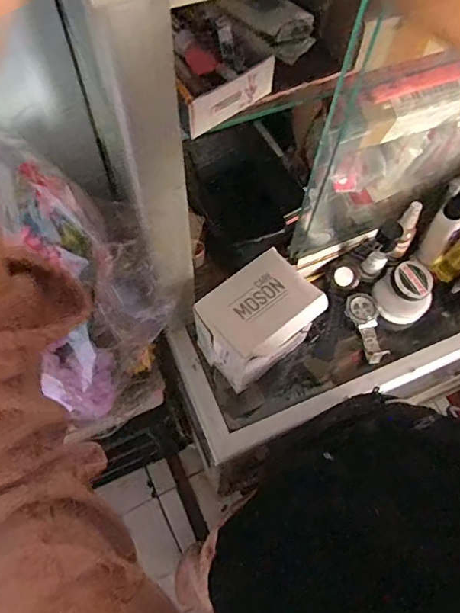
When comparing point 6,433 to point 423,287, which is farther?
point 423,287

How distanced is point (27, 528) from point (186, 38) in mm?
370

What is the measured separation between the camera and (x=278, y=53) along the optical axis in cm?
39.6

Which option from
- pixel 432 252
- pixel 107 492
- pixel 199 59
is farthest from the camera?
pixel 107 492

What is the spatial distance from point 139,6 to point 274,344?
34.0 centimetres

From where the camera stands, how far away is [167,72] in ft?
1.043

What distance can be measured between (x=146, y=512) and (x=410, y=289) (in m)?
1.050

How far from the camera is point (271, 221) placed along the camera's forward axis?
0.706 metres

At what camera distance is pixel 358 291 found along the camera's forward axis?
697mm

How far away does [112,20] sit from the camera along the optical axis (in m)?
0.276

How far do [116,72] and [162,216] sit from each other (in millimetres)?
157

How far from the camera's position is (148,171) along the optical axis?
0.394 metres

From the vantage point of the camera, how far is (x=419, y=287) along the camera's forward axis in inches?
26.96

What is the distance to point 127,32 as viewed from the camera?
28.5 cm

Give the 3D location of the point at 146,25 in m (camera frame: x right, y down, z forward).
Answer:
(-0.048, -0.164, 0.285)

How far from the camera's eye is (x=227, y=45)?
0.372m

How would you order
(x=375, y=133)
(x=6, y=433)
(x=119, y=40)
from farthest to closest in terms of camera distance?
(x=375, y=133), (x=119, y=40), (x=6, y=433)

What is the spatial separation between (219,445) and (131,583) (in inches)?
14.92

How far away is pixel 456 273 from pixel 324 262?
0.659 feet

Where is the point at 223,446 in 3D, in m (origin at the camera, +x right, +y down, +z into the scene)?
(-0.008, 0.182, 0.632)

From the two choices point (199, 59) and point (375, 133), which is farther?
point (375, 133)

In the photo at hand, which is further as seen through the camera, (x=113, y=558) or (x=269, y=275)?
(x=269, y=275)

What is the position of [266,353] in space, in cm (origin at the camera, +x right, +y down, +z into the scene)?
(4.0, 5.0, 52.0)
